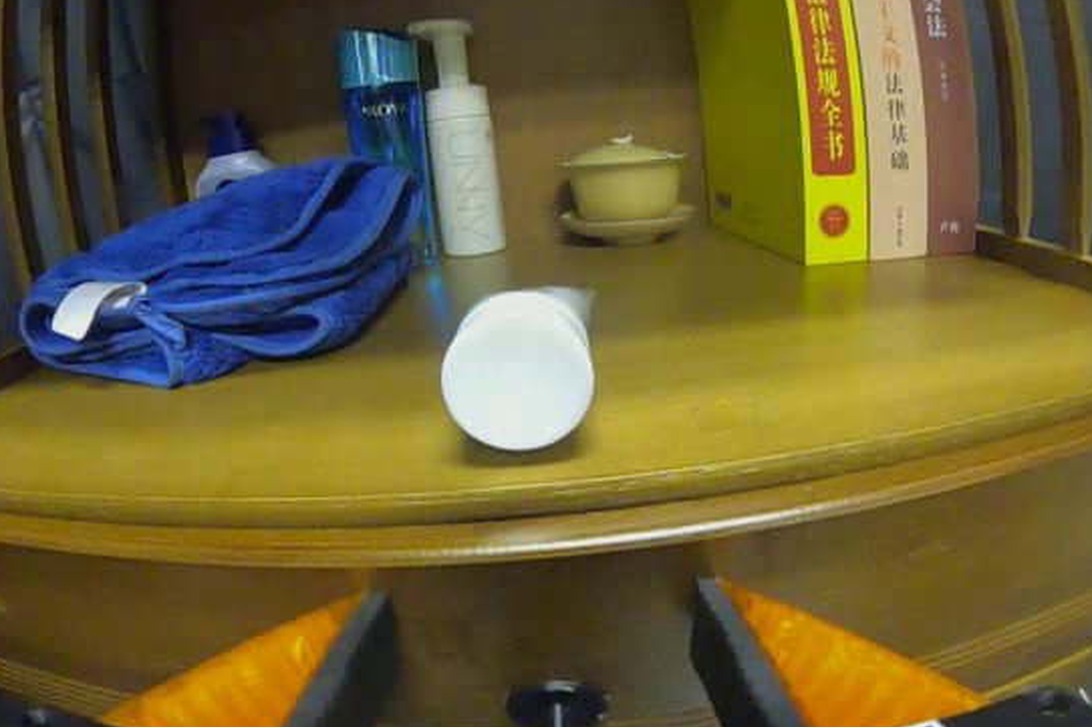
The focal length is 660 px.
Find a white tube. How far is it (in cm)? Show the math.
Location: (522, 365)
Edge pixels: (440, 370), (593, 370)
Apparent span = 593 - 440 = 153 px
True span ≈ 3.6 cm
Distance = focal length × true span / apparent span = 660 × 3.6 / 153 = 15.5 cm
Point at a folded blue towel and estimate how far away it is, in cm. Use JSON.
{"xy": [230, 274], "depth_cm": 23.5}
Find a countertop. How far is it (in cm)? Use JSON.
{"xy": [847, 375], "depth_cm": 18.5}
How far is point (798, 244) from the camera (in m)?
0.324
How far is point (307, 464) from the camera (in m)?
0.166
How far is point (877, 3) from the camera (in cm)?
26.8
